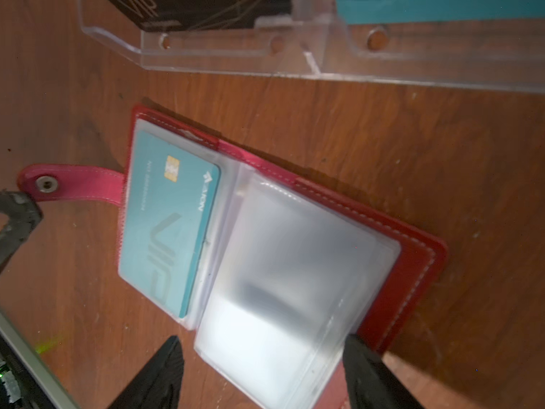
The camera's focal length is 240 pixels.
- Side of the teal credit card @ <174, 180> with respect to the end effector: left or right?
- left
- To center the card holder @ <311, 270> on the gripper's axis, what sideways and vertical motion is required?
- Translate 2.0 cm right and 2.4 cm up.
- From the hand camera, give the teal credit card @ <174, 180>'s vertical offset from the gripper centerline.
- Nudge it 4.6 cm up.
- If we only count the gripper's forward direction, how far is the teal credit card @ <174, 180> from the fingertips?
- Approximately 5.2 cm.
